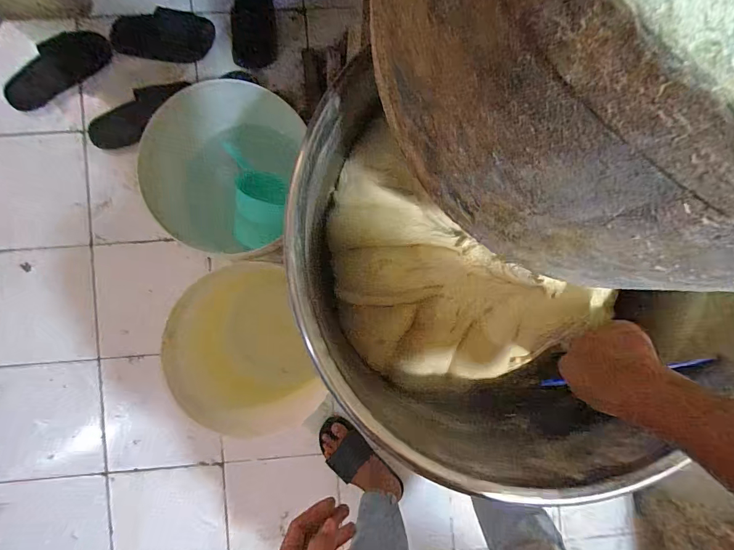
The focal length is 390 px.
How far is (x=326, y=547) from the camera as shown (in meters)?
0.37

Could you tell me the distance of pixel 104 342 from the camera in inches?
40.01

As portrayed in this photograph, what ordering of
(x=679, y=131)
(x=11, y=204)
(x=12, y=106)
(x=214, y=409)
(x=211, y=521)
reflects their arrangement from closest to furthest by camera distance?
(x=679, y=131) → (x=214, y=409) → (x=12, y=106) → (x=11, y=204) → (x=211, y=521)

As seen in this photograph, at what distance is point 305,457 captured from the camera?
3.359 ft

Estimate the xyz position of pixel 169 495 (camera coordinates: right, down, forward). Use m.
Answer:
(-0.644, 0.723, 1.262)

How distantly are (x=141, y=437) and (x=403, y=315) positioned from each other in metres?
0.90

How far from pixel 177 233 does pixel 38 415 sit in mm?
754

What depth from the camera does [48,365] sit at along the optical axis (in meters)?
1.02

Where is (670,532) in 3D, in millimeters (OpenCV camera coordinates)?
(769, 653, 978)

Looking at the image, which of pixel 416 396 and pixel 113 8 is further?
pixel 113 8

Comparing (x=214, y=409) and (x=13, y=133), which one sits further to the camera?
(x=13, y=133)

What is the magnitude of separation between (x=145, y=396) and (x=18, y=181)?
680mm

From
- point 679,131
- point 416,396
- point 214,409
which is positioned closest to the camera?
point 679,131

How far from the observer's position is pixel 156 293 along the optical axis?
1.00m

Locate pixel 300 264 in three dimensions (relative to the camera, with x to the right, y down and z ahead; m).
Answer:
(-0.063, -0.010, 0.370)

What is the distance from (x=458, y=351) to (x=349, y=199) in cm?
25.9

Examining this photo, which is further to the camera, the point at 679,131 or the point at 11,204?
the point at 11,204

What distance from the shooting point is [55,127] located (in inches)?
37.71

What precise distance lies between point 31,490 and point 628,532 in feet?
5.44

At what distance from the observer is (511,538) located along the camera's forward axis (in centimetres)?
62.2

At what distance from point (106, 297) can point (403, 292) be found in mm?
876

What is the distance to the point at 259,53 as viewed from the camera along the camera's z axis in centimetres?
101.4

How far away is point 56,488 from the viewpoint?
1.12m
